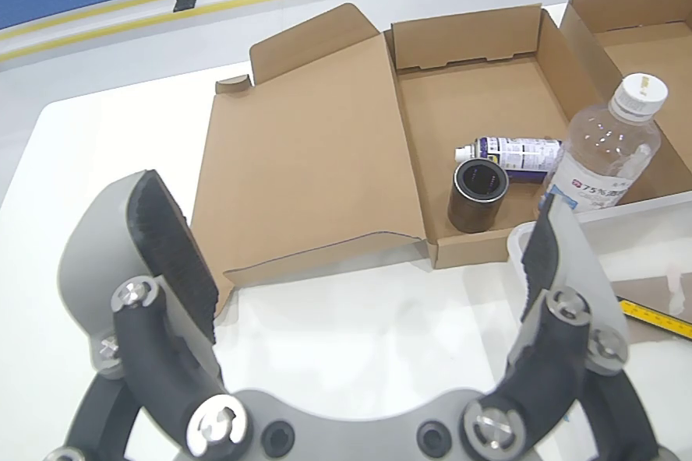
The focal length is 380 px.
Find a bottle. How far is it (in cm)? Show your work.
Pixel: (610, 143)
Endpoints: (573, 117), (646, 166)
Size in pixels = √((646 - 573)² + (166 - 117)²) = 88 px
Actual size ≈ 6.4 cm
Depth = focal length × actual size / size in pixels = 380 × 6.4 / 88 = 27.6 cm
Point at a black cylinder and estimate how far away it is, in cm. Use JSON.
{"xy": [478, 184], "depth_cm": 37.5}
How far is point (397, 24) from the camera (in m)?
0.50
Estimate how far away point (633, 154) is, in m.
0.27
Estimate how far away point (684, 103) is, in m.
0.46
